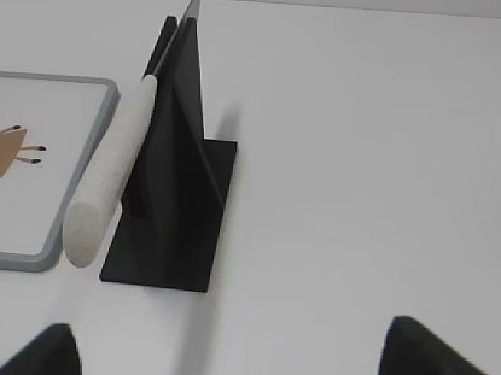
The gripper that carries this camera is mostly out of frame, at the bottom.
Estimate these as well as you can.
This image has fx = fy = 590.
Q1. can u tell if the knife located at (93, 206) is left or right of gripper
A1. Horizontally, the knife located at (93, 206) is offset from the gripper to the left.

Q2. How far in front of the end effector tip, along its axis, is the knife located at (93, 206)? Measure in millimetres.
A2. The along-axis distance from the fingertips to the knife located at (93, 206) works out to 160 mm.

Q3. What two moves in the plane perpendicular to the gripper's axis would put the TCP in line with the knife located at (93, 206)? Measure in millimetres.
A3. The in-plane displacement from the gripper axis to the knife located at (93, 206) amounts to 62 mm to the left and 24 mm down.

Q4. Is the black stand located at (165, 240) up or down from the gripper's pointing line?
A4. For pointing at the black stand located at (165, 240), the required vertical shift in the gripper's frame is down.

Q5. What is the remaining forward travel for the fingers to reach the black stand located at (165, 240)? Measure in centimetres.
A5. The approach depth from the fingertips to the black stand located at (165, 240) is about 27 cm.

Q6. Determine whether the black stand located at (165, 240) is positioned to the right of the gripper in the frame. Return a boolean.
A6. false

